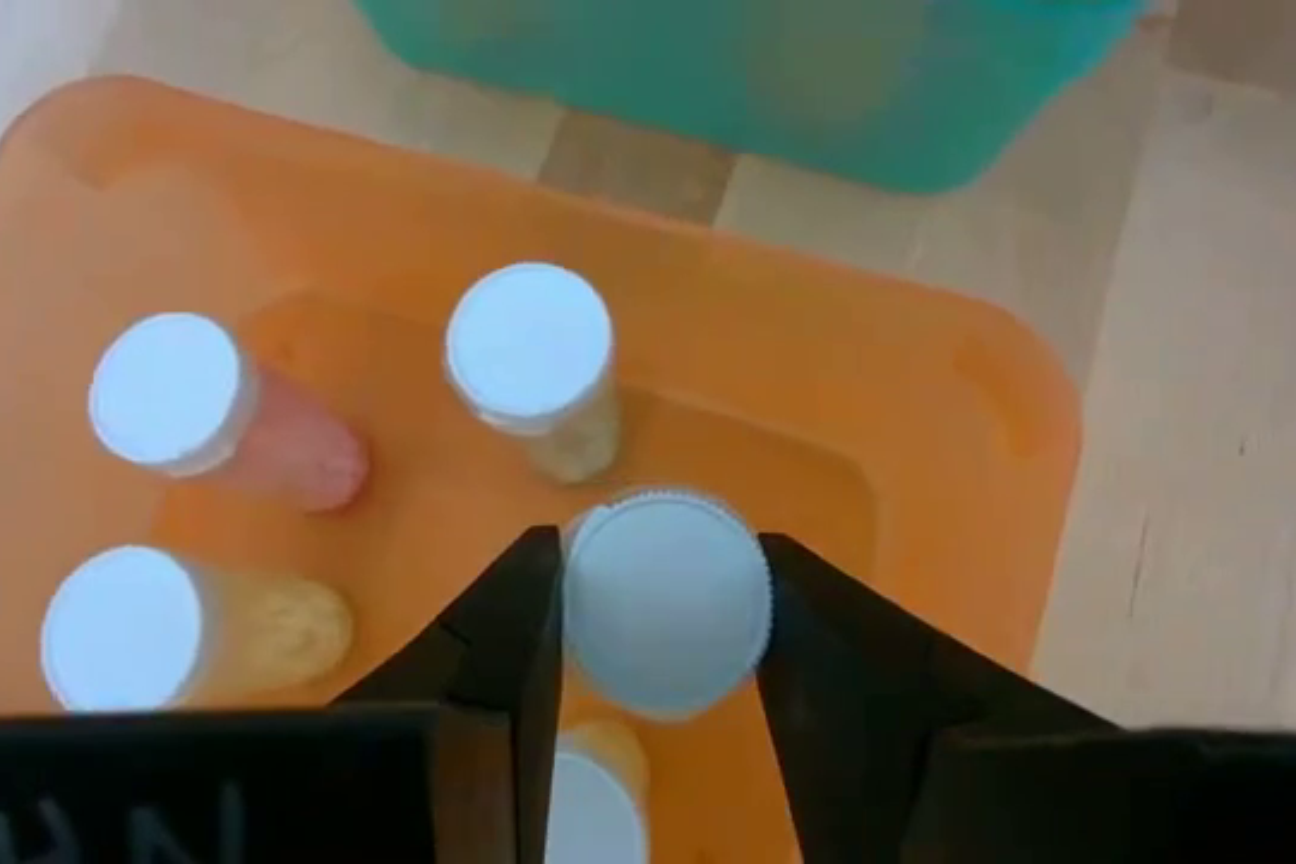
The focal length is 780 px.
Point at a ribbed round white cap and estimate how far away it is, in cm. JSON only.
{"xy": [661, 606], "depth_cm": 9.5}
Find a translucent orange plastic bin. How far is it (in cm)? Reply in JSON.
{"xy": [930, 457], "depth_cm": 17.5}
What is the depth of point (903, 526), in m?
0.171
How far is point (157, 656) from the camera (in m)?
0.116
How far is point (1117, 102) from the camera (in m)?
0.192
